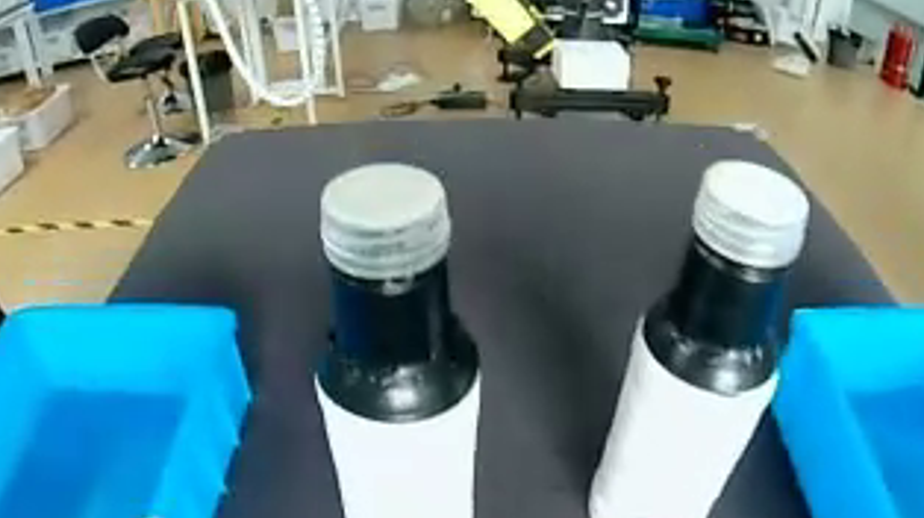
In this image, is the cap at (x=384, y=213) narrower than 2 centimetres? No.
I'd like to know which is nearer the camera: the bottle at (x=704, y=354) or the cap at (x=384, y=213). The cap.
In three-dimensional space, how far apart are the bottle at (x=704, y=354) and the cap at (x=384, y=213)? 12.7 centimetres.
